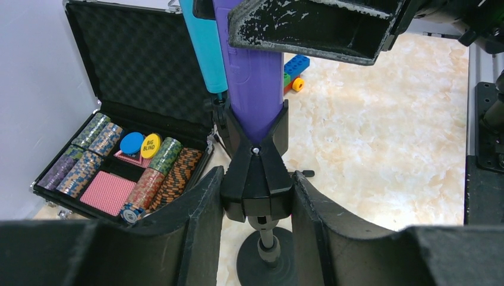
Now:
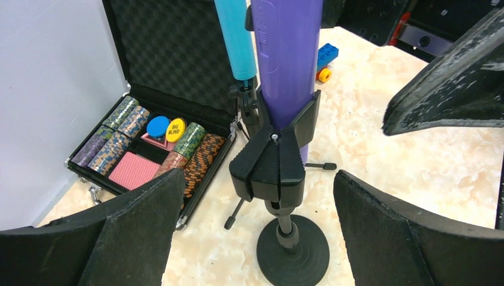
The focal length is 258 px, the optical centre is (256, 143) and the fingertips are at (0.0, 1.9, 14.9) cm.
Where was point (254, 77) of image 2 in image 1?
[228, 90]
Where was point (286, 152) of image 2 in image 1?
[269, 163]
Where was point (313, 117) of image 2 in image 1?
[286, 127]
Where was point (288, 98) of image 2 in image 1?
[258, 112]
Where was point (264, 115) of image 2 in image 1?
[239, 131]
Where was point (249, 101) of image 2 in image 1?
[224, 114]
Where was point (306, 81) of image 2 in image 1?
[275, 95]
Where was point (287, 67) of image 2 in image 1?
[257, 81]
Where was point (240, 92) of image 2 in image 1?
[214, 105]
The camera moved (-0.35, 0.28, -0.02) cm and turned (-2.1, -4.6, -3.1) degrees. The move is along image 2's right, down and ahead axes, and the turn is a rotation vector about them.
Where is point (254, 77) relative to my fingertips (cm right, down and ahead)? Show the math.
Match in image 1: (228, 90)
Lens distortion: small
With the camera's turn undone = (228, 90) rotated by (2.1, 4.6, 3.1) degrees = (252, 79)
Parallax in x = 252 − 254 = -2 px, too small to triangulate
Depth by eye ≈ 33.9 cm
Right of the camera = (x − centre x) × depth ÷ focal length = (254 − 256) × 33.9 ÷ 258 = -0.3 cm
Down from the camera = (y − centre y) × depth ÷ focal length = (77 − 143) × 33.9 ÷ 258 = -8.7 cm
Offset = (right, down, depth) − fingertips = (-0.3, -8.7, 33.9) − (0.0, 1.9, 14.9) = (-0.3, -10.6, 19.0) cm
Between the fingers? no
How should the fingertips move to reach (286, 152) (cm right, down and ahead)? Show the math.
Match in image 1: (269, 163)
Lens distortion: small
With the camera's turn undone = (269, 163) rotated by (2.1, 4.6, 3.1) degrees = (289, 155)
Parallax in x = 289 − 286 = 3 px, too small to triangulate
Depth by eye ≈ 14.4 cm
Right of the camera = (x − centre x) × depth ÷ focal length = (286 − 256) × 14.4 ÷ 258 = 1.7 cm
Down from the camera = (y − centre y) × depth ÷ focal length = (152 − 143) × 14.4 ÷ 258 = 0.5 cm
Offset = (right, down, depth) − fingertips = (1.7, 0.5, 14.4) − (0.0, 1.9, 14.9) = (1.7, -1.4, -0.5) cm
Between the fingers? maybe
